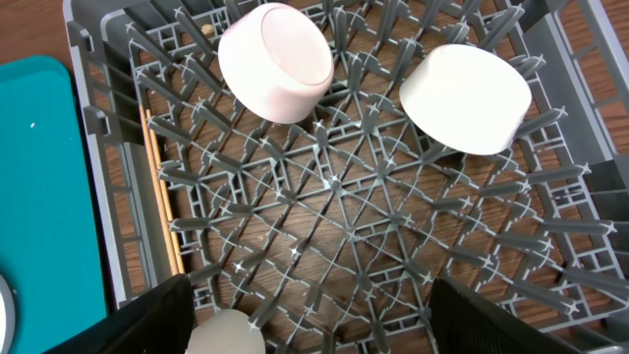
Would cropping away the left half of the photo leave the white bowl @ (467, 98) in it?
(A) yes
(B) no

A

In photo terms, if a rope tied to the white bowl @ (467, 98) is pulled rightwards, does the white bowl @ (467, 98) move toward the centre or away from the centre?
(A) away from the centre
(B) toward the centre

A

